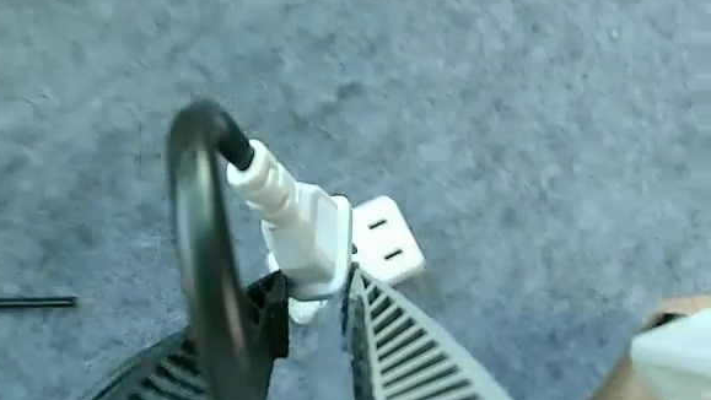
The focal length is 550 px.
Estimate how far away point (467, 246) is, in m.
0.204
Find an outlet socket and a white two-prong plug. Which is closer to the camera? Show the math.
Outlet socket: pixel (388, 239), depth ≈ 19.7 cm
White two-prong plug: pixel (299, 227), depth ≈ 11.9 cm
Depths: 11.9 < 19.7
Closer to the camera: white two-prong plug
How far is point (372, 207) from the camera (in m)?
0.199
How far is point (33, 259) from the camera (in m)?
0.198
